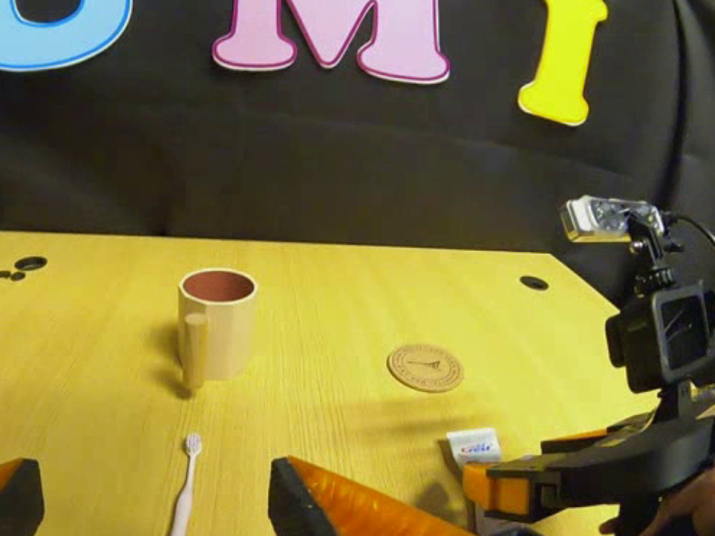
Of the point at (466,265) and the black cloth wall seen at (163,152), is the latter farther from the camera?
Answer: no
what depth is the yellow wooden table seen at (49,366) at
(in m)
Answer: 0.367 meters
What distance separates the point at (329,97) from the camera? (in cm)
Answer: 62.7 centimeters
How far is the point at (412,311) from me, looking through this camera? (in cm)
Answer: 61.2 centimeters
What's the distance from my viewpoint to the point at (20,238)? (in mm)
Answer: 616 millimeters
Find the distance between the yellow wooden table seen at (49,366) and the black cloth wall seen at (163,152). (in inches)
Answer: 15.7 inches
